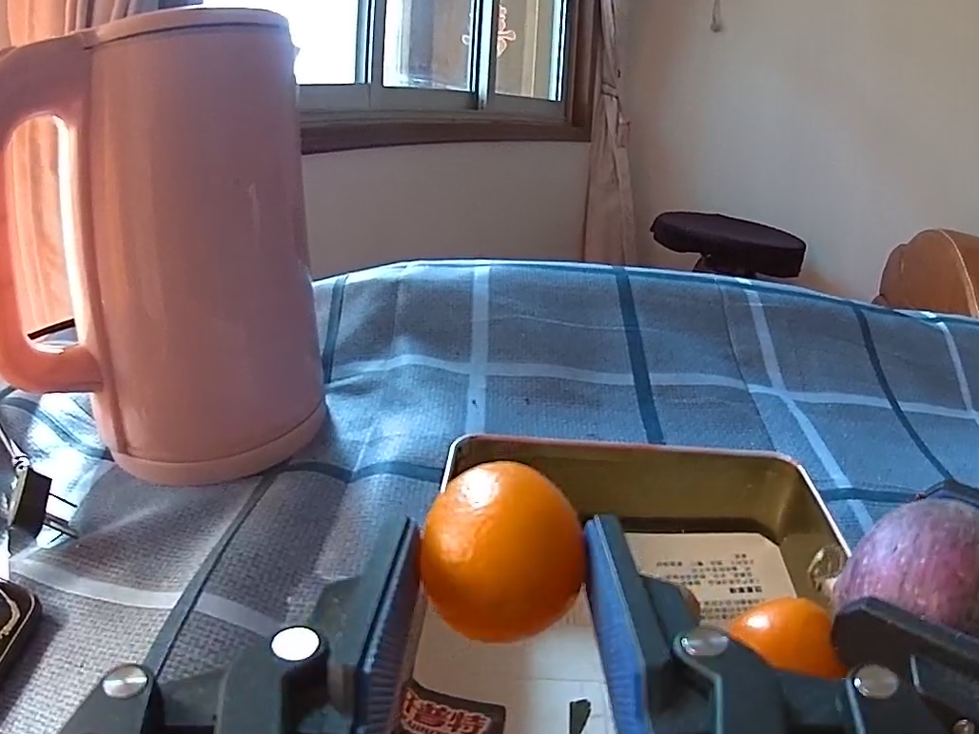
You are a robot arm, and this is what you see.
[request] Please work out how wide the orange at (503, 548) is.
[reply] Around 1.3 inches, I'd say.
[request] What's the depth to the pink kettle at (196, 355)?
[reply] About 9.7 inches.
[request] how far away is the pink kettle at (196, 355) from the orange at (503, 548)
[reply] 8.1 inches or so.
